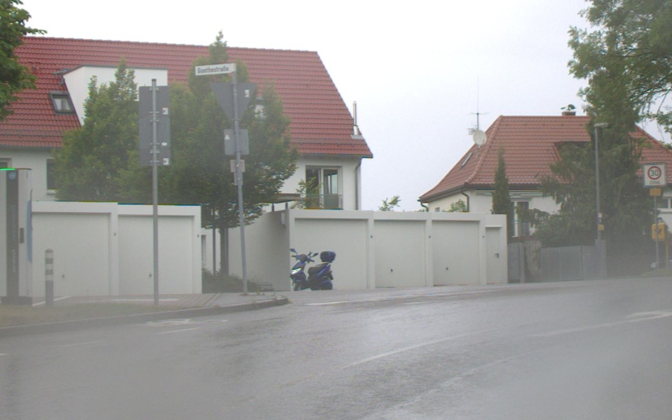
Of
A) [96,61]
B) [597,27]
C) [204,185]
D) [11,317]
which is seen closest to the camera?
[11,317]

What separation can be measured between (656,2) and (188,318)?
25.4m

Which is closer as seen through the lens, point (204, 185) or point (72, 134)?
point (204, 185)

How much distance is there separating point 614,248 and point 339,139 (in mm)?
11585

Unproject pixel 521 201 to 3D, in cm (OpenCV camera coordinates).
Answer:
(780, -35, 7541)

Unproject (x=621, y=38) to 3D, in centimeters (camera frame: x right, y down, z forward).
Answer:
(726, -432, 4559)

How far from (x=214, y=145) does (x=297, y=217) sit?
6.31m

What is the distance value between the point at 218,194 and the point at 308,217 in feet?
18.1

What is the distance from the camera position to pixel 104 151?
60866mm

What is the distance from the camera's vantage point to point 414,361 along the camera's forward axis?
51.5 ft

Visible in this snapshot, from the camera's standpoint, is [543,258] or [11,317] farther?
[543,258]

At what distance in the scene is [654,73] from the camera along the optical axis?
50.0 meters

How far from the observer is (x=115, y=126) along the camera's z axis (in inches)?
2379

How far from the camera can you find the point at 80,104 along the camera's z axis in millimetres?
67862

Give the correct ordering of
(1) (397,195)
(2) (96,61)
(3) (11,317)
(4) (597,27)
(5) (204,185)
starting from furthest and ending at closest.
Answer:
(2) (96,61) > (1) (397,195) > (5) (204,185) > (4) (597,27) > (3) (11,317)

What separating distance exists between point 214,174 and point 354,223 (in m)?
7.05

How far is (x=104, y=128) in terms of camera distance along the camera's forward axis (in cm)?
6104

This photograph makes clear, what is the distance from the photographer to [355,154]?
71.4 meters

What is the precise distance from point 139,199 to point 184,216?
1474mm

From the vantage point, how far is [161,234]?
50.4 meters

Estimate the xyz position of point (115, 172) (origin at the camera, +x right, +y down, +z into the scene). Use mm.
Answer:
(-7394, -1256, 59800)

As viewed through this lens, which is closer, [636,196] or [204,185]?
[204,185]

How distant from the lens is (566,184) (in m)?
75.0
